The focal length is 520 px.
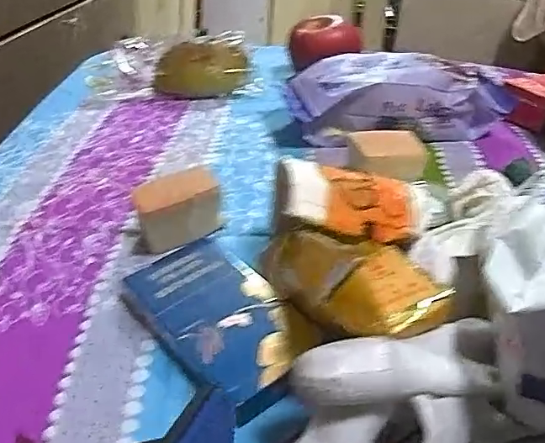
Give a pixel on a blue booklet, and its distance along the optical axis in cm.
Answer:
(202, 308), 24.3 cm

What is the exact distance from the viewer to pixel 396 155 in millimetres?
335

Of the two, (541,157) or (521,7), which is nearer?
(541,157)

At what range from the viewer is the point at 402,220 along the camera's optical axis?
0.881 feet

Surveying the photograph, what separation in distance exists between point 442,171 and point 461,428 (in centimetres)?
26.0

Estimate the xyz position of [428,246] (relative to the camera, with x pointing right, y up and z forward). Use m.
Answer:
(0.071, -0.011, 0.229)

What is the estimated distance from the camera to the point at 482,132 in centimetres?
44.0

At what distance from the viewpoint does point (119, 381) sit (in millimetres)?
223

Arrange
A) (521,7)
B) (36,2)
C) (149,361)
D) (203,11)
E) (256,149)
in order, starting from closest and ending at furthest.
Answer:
(149,361) → (256,149) → (36,2) → (521,7) → (203,11)

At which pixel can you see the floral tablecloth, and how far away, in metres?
(17, 224), 0.327 metres

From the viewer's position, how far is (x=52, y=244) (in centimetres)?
30.8

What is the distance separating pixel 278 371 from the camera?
0.211 m

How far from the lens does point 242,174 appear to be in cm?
37.6

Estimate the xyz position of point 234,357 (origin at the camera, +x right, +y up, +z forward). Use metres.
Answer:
(-0.018, -0.058, 0.217)

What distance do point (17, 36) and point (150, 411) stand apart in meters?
0.713

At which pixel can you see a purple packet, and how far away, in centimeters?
[404,97], 40.0 centimeters

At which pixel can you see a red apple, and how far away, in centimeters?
(325,39), 50.6 centimeters

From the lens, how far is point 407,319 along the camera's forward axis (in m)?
0.177

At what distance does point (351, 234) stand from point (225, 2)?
2940 mm

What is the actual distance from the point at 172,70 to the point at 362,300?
39.2cm

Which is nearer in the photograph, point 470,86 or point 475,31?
point 470,86

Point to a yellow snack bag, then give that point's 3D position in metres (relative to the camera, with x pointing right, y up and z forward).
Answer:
(362, 282), at (0.031, -0.022, 0.179)

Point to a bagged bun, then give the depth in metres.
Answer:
[202,68], 0.497 metres
